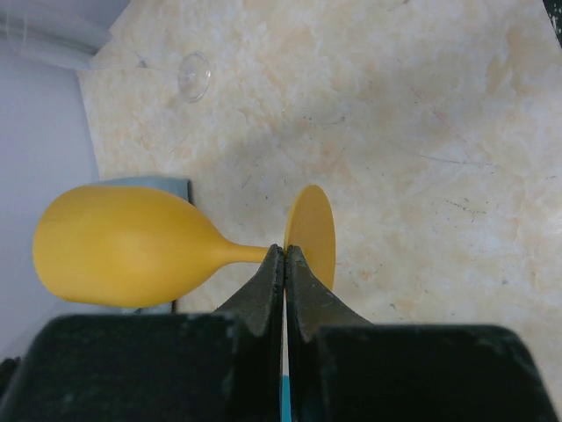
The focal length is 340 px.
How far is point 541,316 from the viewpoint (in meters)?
0.269

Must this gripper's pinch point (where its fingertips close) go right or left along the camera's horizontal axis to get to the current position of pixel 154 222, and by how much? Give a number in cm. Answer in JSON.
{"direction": "left", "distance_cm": 7.3}

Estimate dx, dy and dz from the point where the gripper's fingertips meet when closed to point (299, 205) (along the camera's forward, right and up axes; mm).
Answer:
(11, 5, 22)

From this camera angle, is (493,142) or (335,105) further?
(335,105)

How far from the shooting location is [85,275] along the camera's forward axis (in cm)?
19.1

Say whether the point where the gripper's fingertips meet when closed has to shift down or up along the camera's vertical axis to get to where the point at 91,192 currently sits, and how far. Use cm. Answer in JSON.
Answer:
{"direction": "up", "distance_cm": 3.1}

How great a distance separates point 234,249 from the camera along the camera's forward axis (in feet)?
0.620

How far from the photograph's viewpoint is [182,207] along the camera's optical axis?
0.673 ft

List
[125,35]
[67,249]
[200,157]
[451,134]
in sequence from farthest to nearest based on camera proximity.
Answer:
[125,35], [200,157], [451,134], [67,249]

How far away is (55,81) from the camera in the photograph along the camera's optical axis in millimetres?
670

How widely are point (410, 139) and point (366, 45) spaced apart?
4.12 inches

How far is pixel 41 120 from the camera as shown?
63.2cm

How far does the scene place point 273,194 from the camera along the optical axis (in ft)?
1.376

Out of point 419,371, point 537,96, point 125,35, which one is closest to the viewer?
point 419,371

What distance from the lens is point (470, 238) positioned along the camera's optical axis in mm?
295

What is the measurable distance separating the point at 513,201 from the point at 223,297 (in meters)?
0.369

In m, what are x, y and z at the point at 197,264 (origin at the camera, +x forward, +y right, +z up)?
(0.190, -0.049, -0.029)

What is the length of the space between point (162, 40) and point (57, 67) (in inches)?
12.15

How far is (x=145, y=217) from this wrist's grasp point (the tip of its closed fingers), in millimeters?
90

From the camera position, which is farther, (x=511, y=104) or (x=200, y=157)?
(x=200, y=157)

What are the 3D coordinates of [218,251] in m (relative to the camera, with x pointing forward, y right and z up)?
(0.190, -0.037, -0.022)

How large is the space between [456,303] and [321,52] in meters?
0.284

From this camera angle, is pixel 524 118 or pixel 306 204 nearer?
pixel 306 204

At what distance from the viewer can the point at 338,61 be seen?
356mm

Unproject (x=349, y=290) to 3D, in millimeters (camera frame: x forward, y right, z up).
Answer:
(368, 69, -85)

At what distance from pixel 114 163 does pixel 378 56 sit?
1.692 feet

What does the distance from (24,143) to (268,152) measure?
0.481 m
